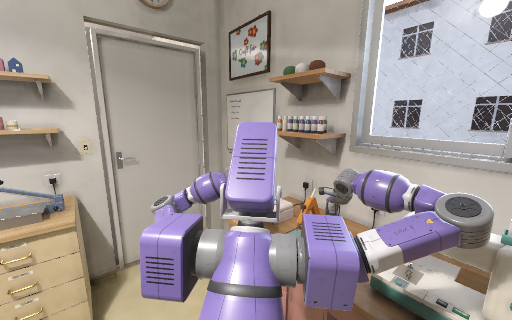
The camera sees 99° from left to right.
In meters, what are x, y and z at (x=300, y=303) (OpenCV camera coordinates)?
(0.194, 0.627, 0.964)

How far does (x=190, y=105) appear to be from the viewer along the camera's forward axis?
7.326ft

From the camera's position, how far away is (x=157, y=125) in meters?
2.07

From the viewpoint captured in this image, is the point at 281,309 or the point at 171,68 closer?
the point at 281,309

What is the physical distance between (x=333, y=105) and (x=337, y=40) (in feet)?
1.16

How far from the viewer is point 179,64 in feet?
6.91

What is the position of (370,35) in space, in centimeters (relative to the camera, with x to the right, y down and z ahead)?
(58.5, -63.7, 112.8)

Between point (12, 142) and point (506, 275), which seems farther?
point (12, 142)

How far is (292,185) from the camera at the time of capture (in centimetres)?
163.4

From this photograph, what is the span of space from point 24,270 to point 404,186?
5.862 ft

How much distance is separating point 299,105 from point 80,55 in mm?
1585

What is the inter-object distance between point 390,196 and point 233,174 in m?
0.41

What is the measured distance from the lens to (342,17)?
1197 millimetres

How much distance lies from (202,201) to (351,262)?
0.57 metres

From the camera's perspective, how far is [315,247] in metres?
0.46

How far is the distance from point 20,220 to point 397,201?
5.743 feet

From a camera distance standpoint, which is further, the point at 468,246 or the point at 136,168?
the point at 136,168

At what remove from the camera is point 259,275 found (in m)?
0.48

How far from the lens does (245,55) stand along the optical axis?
6.151 feet

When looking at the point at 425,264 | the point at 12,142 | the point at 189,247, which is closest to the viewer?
the point at 189,247

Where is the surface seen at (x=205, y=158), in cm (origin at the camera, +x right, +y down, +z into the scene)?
(-54.6, -1.6, 238.6)

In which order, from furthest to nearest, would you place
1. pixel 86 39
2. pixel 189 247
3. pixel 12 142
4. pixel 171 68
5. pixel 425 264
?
pixel 171 68
pixel 86 39
pixel 12 142
pixel 425 264
pixel 189 247

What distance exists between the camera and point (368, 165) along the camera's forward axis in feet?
3.86
